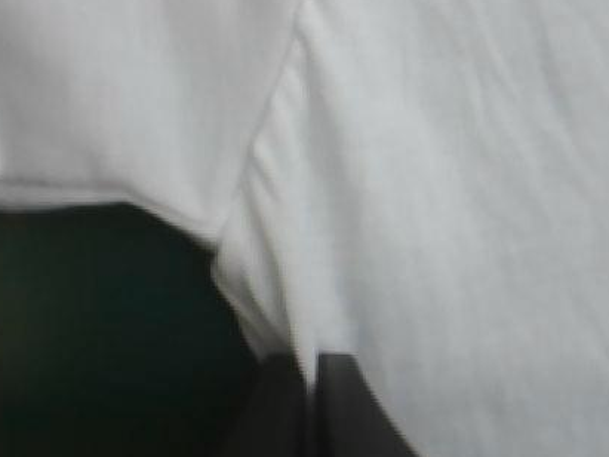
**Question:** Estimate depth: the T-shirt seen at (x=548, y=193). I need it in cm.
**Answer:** 12.9

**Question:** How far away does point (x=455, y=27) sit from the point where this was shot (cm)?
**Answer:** 12.7

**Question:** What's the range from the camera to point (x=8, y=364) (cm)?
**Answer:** 12.0

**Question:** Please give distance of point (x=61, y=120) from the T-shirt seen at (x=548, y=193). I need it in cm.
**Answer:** 8.4

